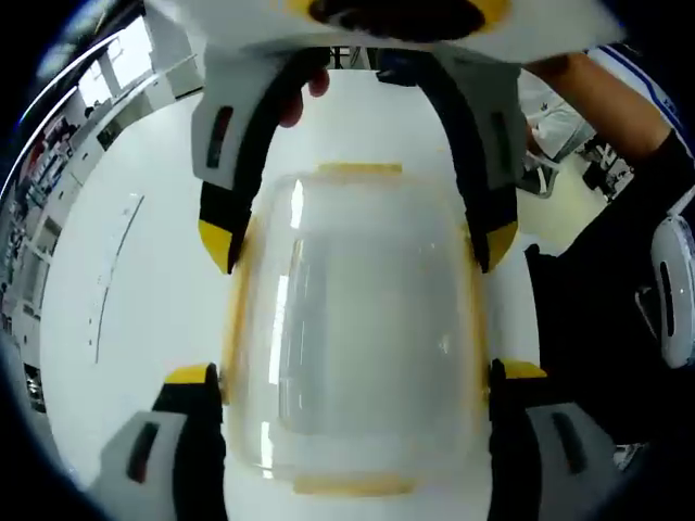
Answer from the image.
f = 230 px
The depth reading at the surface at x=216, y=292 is 200 mm.
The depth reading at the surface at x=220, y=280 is 205 mm.
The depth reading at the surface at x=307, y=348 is 181 mm.
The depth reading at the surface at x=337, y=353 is 180 mm.
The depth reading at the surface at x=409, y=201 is 247 mm.
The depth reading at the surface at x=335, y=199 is 246 mm.
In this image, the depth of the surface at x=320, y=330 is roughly 188 mm.
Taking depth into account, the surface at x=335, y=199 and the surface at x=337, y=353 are 160 mm apart.
